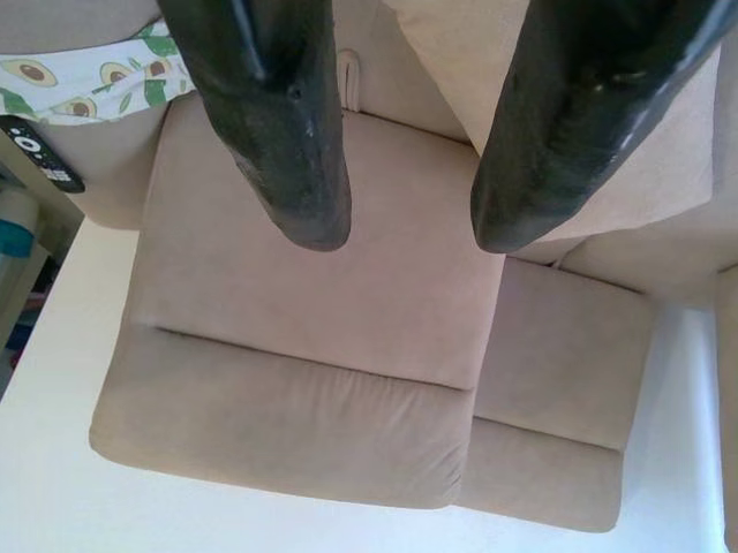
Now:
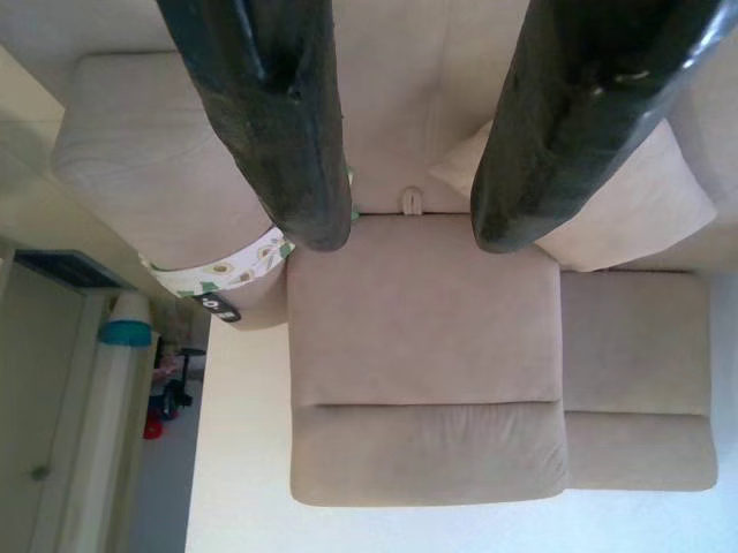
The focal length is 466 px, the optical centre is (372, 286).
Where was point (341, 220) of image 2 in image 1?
on the gripper
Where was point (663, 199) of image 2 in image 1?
[675, 136]
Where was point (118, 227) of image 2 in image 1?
out of view
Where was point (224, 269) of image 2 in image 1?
[39, 75]
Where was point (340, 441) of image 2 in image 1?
[174, 381]
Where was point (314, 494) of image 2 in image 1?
[118, 445]
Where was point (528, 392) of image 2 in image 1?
[437, 371]
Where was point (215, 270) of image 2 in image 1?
[23, 71]
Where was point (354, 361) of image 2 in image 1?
[221, 277]
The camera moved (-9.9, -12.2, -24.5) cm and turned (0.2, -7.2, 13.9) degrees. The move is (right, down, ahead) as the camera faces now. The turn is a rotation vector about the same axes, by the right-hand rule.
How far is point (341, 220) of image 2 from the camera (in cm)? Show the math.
Same point in image 1: it moves with the camera, so can't triangulate
Depth by eye ≈ 8.8 cm
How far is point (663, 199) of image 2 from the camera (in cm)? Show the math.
Same point in image 1: (675, 136)
Lens distortion: small
Corrected for the turn = (675, 136) rotated by (-0.2, 7.2, -13.9) degrees = (714, 42)
Shift in y = 42 - 199 = -157 px
Pixels from centre = 42 - 286 = -244 px
Depth = (focal length * move down - pixels from centre * move ahead) / shift = (466 * (-12.2) - (-244) * (-24.5)) / (-157) = (-5685.2 - 5978) / (-157) = -11663.2 / (-157) = 74.3 cm
